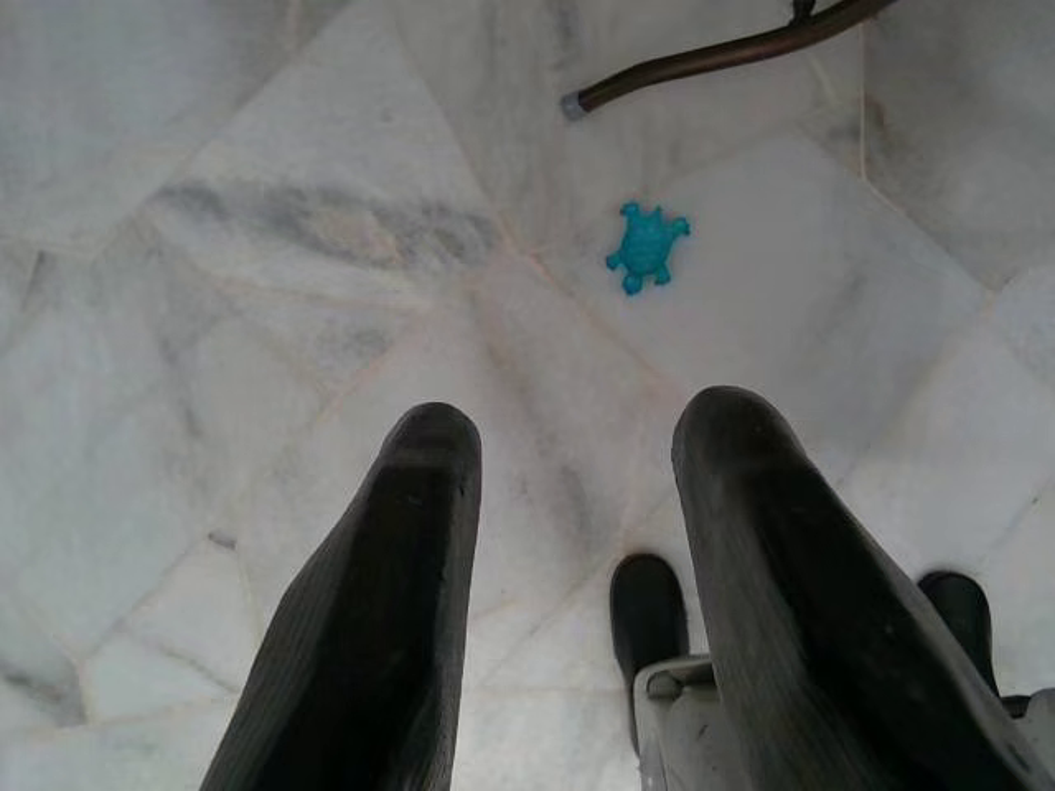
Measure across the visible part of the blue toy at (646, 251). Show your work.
Real span ≈ 9.4 cm
Opposite edges: (633, 294), (660, 207)
Span in pixels = sqrt((660 - 633)^2 + (294 - 207)^2) = 91 px
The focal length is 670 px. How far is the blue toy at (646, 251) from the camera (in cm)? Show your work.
Distance from the camera = focal length * real span / span in pixels = 670 * 9.4 / 91 = 69.2 cm
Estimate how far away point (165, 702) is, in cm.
68.1
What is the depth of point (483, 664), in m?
0.66
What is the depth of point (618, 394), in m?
0.67
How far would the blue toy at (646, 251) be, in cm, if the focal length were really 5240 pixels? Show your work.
Distance from the camera = focal length * real span / span in pixels = 5240 * 9.4 / 91 = 541.3 cm
